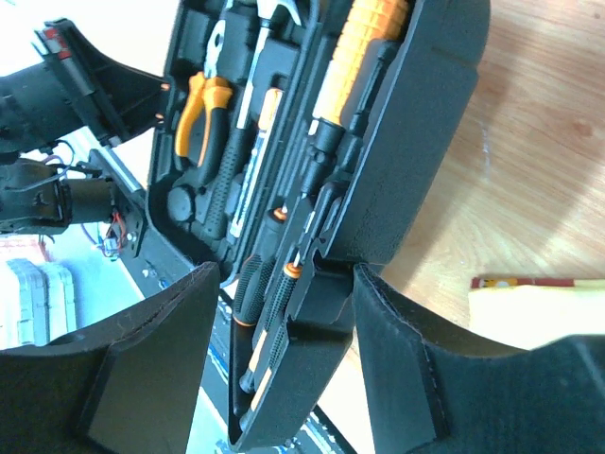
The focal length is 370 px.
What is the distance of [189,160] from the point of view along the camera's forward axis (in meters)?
0.354

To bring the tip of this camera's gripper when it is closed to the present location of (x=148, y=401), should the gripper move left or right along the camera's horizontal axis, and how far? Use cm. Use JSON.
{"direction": "left", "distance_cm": 2.7}

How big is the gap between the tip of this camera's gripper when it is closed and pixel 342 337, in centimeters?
4.5

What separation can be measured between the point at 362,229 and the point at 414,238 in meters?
0.096

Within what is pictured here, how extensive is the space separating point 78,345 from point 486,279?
0.201 m

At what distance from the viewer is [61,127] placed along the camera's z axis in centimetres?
30.3

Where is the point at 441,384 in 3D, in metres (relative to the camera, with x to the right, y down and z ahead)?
(0.022, 0.025, 0.057)

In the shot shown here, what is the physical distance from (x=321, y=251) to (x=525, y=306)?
113 millimetres

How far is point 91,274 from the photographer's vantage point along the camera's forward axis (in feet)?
2.114

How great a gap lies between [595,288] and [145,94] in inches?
13.93

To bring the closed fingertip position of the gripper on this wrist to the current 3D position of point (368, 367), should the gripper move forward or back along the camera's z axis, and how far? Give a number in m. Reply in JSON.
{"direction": "back", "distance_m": 0.035}

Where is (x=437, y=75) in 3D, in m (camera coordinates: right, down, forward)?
(0.049, -0.053, 0.129)

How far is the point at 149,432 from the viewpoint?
0.270ft

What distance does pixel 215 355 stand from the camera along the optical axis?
393 millimetres

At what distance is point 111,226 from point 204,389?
10.88 inches

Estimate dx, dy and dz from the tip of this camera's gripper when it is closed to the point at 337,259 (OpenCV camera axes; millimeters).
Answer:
(22, -5, 4)

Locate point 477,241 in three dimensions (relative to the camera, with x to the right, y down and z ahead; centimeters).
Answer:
(10.1, 1.0, 20.7)

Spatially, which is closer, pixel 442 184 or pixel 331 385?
pixel 442 184

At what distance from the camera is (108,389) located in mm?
64

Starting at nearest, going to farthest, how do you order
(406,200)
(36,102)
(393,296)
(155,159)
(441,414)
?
(441,414) → (393,296) → (406,200) → (36,102) → (155,159)

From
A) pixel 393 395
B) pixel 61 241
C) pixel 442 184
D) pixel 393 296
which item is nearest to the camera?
pixel 393 395

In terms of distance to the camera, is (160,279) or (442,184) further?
(160,279)

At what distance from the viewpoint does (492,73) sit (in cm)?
19.5

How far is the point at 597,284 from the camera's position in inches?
6.66

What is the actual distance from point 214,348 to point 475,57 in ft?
1.197

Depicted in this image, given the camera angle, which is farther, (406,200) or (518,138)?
(518,138)

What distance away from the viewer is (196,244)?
1.208 ft
